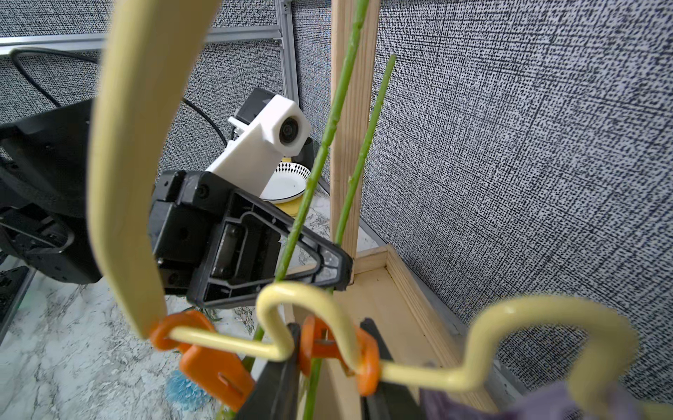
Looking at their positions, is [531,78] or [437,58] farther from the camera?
[437,58]

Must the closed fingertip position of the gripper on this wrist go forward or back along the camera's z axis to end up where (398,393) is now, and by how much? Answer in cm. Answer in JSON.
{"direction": "back", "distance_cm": 3.3}

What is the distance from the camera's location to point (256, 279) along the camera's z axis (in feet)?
0.457

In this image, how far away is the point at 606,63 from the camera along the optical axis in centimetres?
21.2

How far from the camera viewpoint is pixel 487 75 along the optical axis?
0.301 meters

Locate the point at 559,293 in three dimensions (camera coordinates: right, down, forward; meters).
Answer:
(0.291, 0.104, 0.296)

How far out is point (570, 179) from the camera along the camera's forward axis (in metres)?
0.258

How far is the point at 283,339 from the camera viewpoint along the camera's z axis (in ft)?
0.237

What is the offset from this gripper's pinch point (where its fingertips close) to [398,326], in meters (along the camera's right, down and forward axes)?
(0.123, 0.149, 0.319)

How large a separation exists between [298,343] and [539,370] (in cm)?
43.9

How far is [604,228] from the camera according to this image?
24.3 cm

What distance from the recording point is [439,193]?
42.1cm

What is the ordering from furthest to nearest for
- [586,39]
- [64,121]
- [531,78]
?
[531,78]
[586,39]
[64,121]

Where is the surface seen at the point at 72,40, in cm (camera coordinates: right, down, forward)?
(-59.0, -35.3, 53.9)

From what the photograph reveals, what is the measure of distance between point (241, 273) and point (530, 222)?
1.167 feet

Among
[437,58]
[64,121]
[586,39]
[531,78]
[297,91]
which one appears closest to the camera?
[64,121]

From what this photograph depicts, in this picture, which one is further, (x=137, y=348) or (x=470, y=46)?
(x=137, y=348)

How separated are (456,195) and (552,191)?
0.414ft

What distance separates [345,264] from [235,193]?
0.072 metres

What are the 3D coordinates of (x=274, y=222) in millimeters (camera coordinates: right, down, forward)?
(-31, 10, 135)

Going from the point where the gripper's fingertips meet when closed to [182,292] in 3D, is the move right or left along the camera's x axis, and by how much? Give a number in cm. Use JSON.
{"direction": "left", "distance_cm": 8.5}

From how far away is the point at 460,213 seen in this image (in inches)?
15.52

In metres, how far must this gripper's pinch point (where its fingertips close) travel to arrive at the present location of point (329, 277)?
0.029

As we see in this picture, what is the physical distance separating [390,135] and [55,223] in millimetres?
479

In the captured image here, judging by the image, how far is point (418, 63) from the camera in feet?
1.262

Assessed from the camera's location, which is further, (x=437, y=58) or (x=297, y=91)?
(x=297, y=91)

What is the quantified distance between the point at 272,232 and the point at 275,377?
8.8 cm
